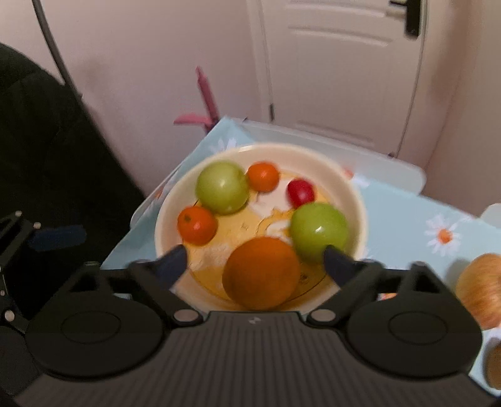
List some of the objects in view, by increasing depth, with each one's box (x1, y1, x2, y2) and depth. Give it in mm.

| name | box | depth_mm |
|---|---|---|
| green apple | [289, 202, 349, 263] | 175 |
| orange fruit | [177, 206, 218, 246] | 211 |
| green apple | [196, 161, 249, 215] | 219 |
| red radish | [287, 179, 315, 209] | 230 |
| white round bowl | [154, 143, 368, 314] | 245 |
| orange fruit | [247, 162, 280, 193] | 245 |
| pink plastic object | [174, 67, 220, 133] | 482 |
| white door | [262, 0, 424, 154] | 918 |

